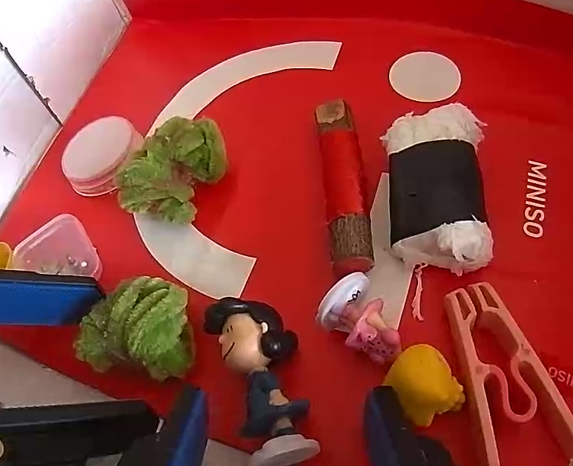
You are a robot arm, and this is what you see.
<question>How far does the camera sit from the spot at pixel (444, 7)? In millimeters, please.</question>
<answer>It's roughly 183 mm from the lens.</answer>
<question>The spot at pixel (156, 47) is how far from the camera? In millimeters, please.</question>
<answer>The camera is 234 mm from the spot at pixel (156, 47).</answer>
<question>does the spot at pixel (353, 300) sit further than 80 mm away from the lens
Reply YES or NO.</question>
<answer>YES</answer>
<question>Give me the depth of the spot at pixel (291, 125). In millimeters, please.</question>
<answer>184 mm from the camera.</answer>
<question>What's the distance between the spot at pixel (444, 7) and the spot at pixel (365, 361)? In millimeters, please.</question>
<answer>Somewhere around 157 mm.</answer>
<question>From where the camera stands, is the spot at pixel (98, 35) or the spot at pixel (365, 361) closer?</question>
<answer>The spot at pixel (365, 361) is in front.</answer>
